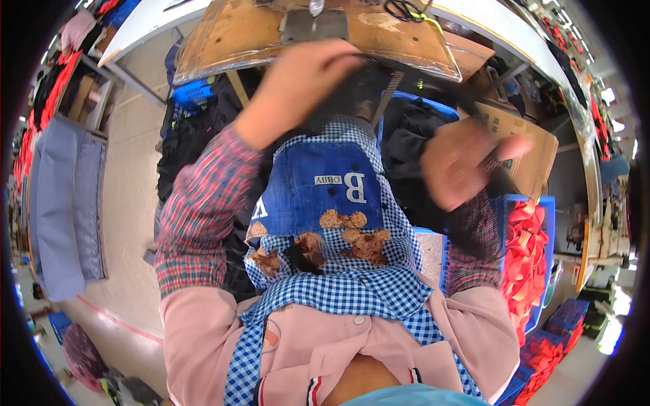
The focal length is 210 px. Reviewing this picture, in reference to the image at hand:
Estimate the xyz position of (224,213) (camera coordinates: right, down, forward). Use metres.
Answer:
(-0.117, 0.009, 0.222)

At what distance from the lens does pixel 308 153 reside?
0.40 m

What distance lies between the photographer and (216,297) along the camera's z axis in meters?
0.19

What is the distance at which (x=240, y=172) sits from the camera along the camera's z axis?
0.19 metres

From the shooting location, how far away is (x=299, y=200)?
406 millimetres

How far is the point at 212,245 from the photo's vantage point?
25.1 cm

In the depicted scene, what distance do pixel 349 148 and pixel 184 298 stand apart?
38.1cm

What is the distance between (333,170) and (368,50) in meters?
0.26

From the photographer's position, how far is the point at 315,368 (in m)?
0.13

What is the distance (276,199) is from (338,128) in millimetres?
196

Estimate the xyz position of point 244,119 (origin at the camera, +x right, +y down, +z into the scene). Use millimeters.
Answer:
(-75, -80, 170)

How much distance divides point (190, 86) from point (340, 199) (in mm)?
970

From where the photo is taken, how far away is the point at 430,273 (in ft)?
3.51

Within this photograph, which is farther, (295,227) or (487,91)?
(487,91)

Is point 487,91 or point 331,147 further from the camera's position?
point 487,91

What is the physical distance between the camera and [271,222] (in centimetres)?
42.8

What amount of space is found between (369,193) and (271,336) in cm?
33.1

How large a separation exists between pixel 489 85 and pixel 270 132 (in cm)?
152.1

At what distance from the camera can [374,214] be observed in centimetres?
42.7

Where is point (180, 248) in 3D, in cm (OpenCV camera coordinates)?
(-18.0, 5.3, 20.8)
